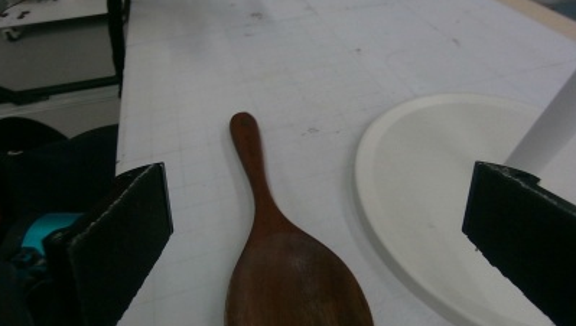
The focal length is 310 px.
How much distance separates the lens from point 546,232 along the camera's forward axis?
69 mm

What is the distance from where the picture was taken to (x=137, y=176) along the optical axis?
7.6cm

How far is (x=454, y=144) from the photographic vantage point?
0.239 m

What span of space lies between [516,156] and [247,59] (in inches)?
10.40

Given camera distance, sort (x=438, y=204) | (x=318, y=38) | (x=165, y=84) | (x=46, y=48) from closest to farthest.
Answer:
(x=438, y=204)
(x=165, y=84)
(x=318, y=38)
(x=46, y=48)

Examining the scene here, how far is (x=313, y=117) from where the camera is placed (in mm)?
279

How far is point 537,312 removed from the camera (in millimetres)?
160

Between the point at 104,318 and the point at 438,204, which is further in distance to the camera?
the point at 438,204

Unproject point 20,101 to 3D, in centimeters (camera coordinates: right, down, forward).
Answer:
(-114.1, -26.2, 130.8)

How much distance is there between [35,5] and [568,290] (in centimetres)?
257.3

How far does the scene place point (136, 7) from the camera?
0.447m

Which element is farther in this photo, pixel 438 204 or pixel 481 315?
pixel 438 204

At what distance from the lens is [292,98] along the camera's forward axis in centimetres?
29.8

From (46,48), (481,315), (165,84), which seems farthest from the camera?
(46,48)

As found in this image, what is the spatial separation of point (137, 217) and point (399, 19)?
0.429 m

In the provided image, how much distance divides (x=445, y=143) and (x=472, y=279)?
0.350 feet

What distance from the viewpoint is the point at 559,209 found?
0.217 ft

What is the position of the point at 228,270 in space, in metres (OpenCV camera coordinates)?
(-0.035, 0.064, 0.187)

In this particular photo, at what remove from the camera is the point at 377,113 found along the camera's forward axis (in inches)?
11.10

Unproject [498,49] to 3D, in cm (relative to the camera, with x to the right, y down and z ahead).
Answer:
(23.8, -12.8, 35.5)

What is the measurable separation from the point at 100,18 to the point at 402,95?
2.168m

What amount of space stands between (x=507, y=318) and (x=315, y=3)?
0.428 metres

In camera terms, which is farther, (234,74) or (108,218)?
(234,74)
